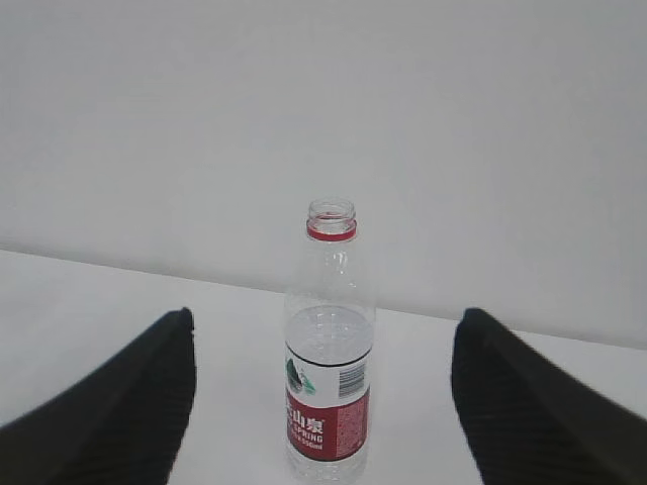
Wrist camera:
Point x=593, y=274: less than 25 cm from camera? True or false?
false
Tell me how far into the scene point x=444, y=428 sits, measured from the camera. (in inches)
Approximately 17.0 in.
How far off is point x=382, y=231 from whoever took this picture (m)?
It's 0.565 m away.
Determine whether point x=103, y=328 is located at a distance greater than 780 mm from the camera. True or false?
false
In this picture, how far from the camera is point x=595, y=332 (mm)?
That's 559 mm.
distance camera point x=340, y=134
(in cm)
About 52.6 cm from the camera.
